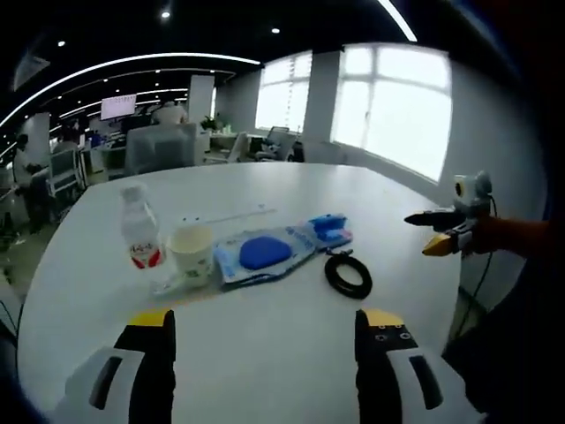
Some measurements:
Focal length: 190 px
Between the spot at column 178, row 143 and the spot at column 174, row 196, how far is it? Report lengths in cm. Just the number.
55.5

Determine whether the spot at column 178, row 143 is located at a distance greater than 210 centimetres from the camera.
No.

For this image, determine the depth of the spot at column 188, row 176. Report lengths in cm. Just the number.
75.1

